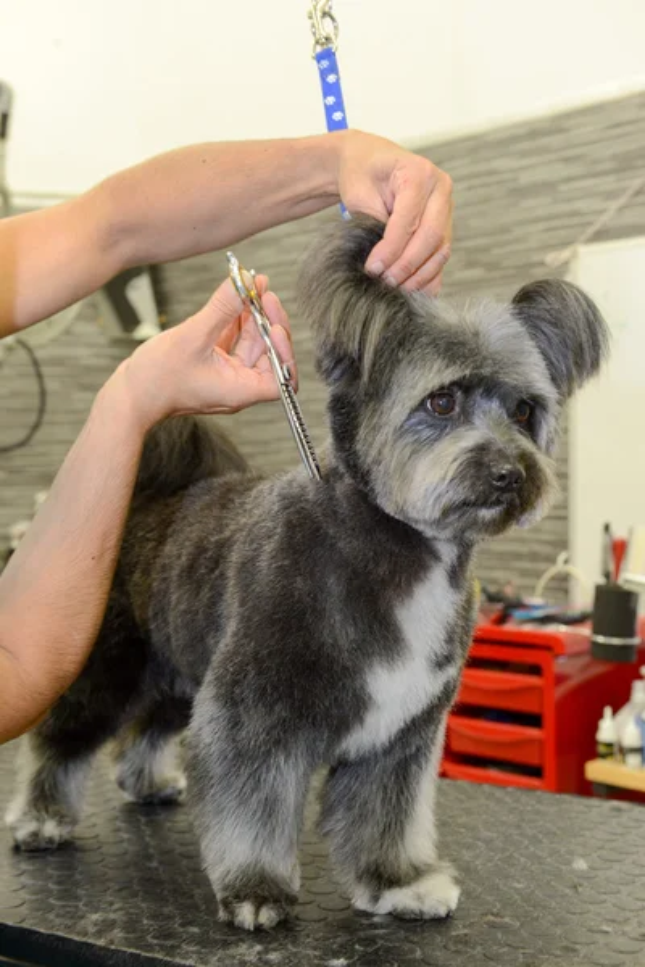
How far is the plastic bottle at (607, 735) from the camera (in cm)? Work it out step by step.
Edges: (606, 706), (606, 758)
Physical size ≈ 11.1 cm
Apparent size = 758 - 706 = 52 px
Focal length ≈ 1070 px
Distance = focal length × physical size / apparent size = 1070 × 11.1 / 52 = 228.4 cm
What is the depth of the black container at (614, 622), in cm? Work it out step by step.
Edges: (617, 583), (613, 662)
Physical size ≈ 17.4 cm
Apparent size = √((617 - 613)² + (662 - 583)²) = 79 px
Distance = focal length × physical size / apparent size = 1070 × 17.4 / 79 = 235.7 cm
